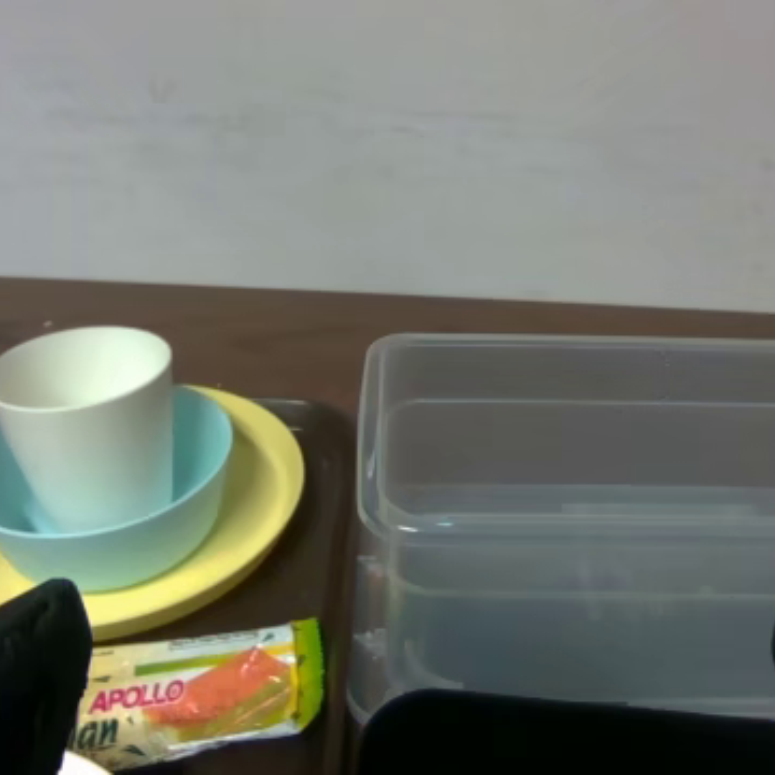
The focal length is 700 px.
The white cup at <76, 388> reaches the snack wrapper at <188, 696> after moving, by the camera's directions, 0.073 m to the right, 0.114 m down and 0.064 m back.
As viewed by the camera, the gripper fingers sit, relative to the light blue bowl at <110, 558>, on the right.
The snack wrapper is the target; the vertical direction the light blue bowl at <110, 558> needs to travel in the image is down.
